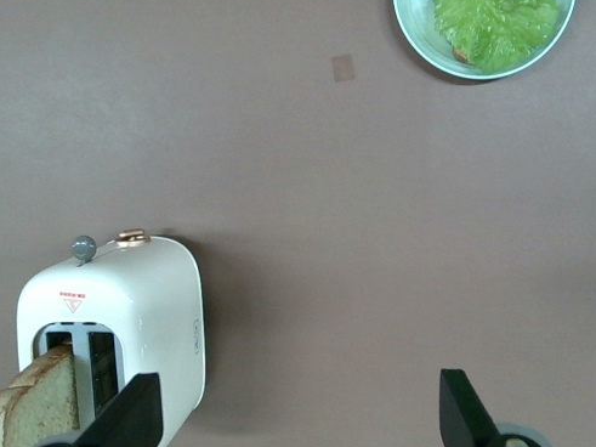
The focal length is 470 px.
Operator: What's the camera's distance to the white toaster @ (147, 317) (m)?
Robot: It's about 0.465 metres away.
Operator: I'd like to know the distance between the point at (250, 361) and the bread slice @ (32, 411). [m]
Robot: Approximately 0.259 metres.
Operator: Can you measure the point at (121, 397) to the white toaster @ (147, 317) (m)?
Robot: About 0.345 metres.
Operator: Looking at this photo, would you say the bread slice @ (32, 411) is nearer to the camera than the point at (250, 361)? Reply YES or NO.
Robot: YES.
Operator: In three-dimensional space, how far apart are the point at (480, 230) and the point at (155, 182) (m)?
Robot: 0.398 metres
